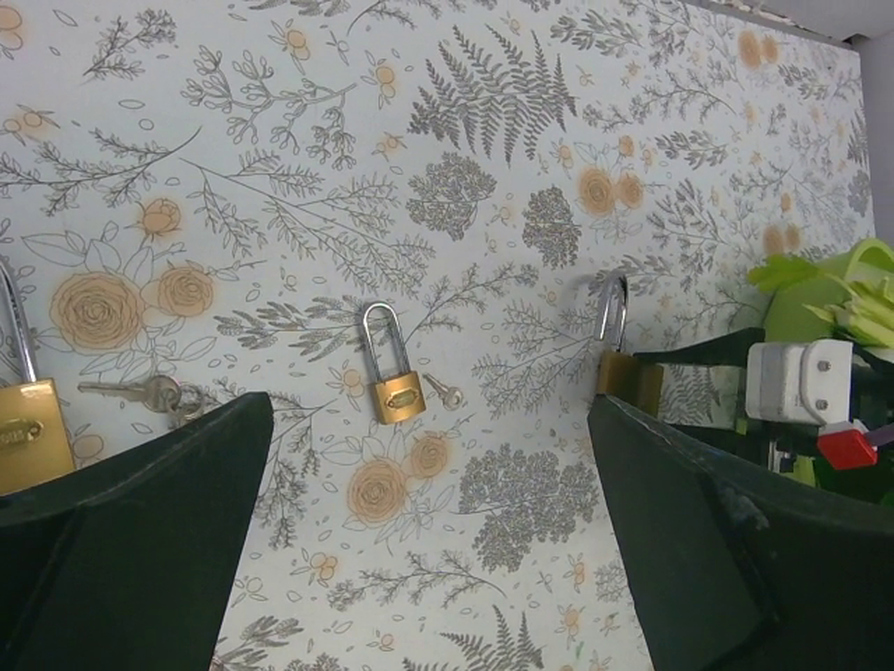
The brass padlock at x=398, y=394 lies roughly 19 cm from the fingertips.
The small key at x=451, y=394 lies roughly 22 cm from the fingertips.
